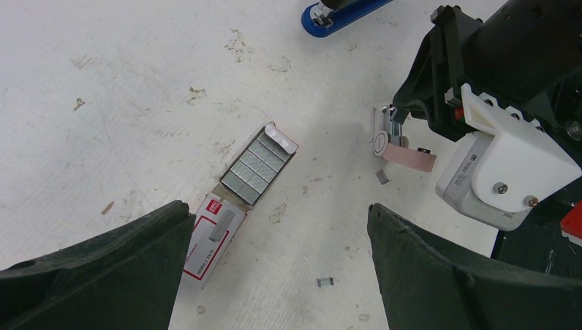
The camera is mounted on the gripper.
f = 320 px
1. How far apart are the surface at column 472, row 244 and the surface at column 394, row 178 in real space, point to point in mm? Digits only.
114
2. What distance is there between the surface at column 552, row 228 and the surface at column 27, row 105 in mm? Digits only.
552
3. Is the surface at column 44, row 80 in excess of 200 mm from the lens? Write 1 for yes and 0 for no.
1
